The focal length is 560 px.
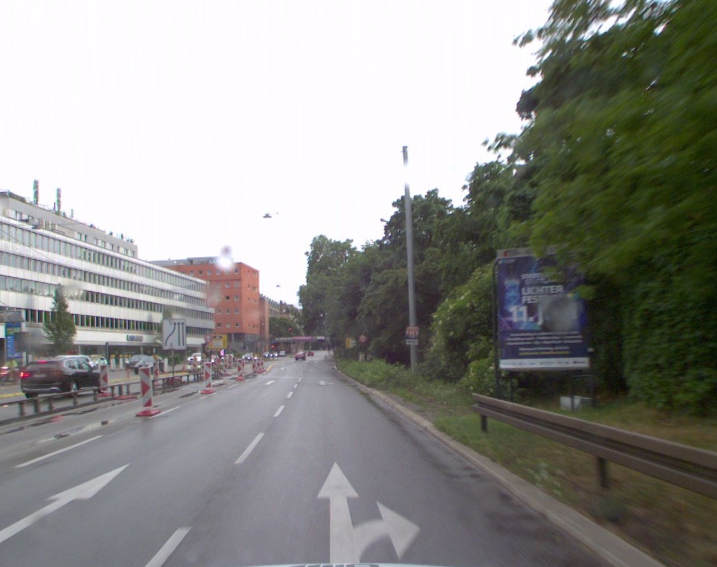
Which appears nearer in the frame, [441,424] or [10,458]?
[10,458]

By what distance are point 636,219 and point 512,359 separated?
241 inches

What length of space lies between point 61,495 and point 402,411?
9565 mm

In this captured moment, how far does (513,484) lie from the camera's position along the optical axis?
5951 millimetres

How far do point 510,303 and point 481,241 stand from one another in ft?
39.4

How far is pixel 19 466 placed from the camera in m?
7.42

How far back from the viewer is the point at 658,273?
35.5 feet

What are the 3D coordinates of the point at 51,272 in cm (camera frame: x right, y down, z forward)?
(-4312, -136, 7595)

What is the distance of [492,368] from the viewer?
579 inches

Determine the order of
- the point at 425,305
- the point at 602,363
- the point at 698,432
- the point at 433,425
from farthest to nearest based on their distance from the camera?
the point at 425,305
the point at 602,363
the point at 433,425
the point at 698,432

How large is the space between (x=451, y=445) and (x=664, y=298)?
197 inches

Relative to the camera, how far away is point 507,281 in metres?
12.5

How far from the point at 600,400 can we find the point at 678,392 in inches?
168

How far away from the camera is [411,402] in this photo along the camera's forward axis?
1612 cm

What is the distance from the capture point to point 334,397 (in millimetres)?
19415

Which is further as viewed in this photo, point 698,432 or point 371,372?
point 371,372

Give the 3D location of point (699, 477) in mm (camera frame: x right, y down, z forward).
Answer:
(2270, 1299, 3731)

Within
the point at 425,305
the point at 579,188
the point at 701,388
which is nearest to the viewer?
the point at 579,188

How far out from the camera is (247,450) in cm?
838

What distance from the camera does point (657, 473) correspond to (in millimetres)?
4183

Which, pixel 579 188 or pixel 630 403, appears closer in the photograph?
pixel 579 188

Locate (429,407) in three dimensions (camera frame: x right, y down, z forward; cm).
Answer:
(182, 326, 1442)

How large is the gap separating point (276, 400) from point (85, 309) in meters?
68.3
